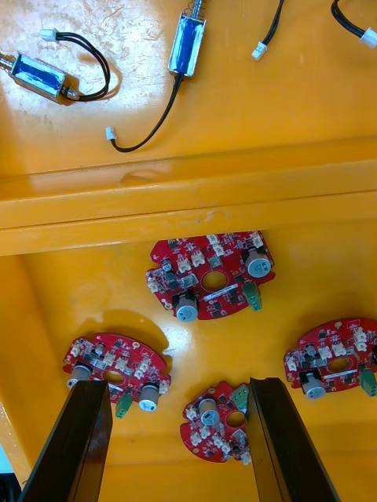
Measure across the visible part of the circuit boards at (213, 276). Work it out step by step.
Actual span: about 8.9 cm
Edges: (147, 283), (271, 271)
Apparent span = sqrt((271 - 147)^2 + (283 - 271)^2) = 125 px
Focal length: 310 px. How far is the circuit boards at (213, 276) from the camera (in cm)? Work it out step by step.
Depth = focal length * actual span / apparent span = 310 * 8.9 / 125 = 22.1 cm
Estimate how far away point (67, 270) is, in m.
0.244
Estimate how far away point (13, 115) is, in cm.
20.3
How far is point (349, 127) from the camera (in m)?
0.200
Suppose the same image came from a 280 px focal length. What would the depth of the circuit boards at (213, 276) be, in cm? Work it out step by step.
Depth = focal length * actual span / apparent span = 280 * 8.9 / 125 = 19.9 cm
